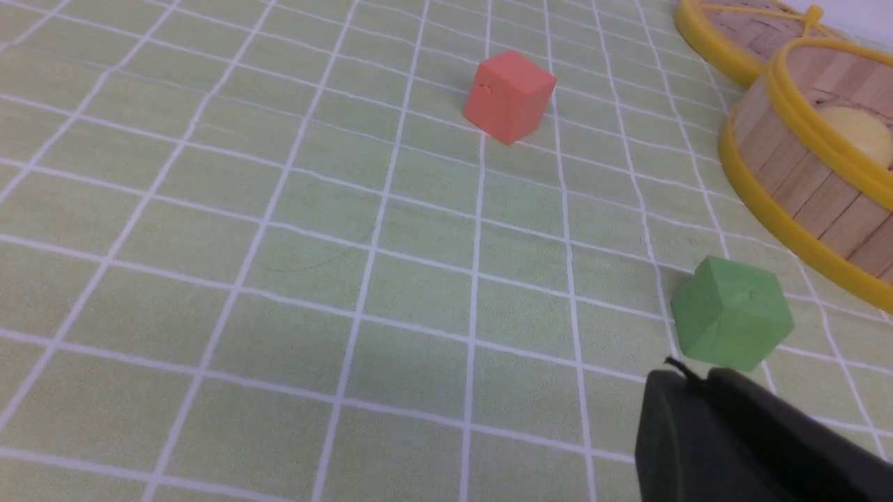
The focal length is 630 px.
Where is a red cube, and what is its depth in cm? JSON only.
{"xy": [513, 88], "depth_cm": 35.2}
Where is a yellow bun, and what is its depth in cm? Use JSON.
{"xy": [857, 126], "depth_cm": 37.4}
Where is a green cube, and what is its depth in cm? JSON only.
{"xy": [733, 318], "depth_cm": 27.4}
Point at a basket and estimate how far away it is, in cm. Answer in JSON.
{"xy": [813, 189], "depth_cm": 36.2}
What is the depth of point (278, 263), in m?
0.264
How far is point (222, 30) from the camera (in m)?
0.373
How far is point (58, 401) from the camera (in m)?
0.201
